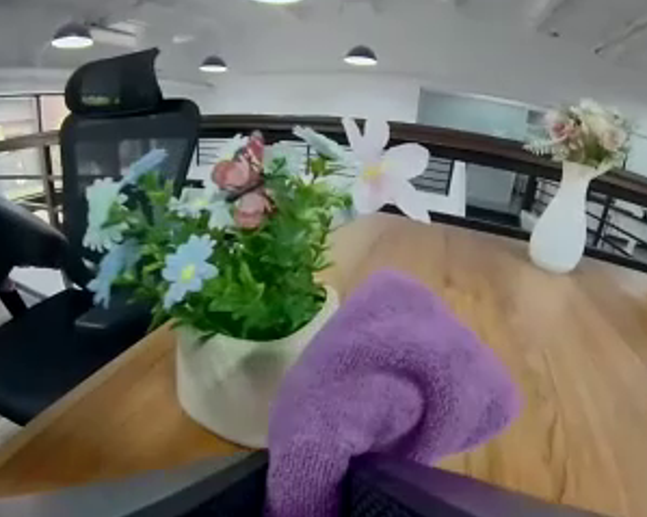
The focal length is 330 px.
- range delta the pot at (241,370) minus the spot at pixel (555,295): -11.2 inches
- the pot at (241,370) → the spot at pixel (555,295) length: 19.7 inches
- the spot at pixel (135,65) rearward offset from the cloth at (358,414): 25.0 inches
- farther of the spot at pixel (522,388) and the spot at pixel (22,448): the spot at pixel (522,388)
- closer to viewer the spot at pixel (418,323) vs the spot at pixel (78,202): the spot at pixel (418,323)
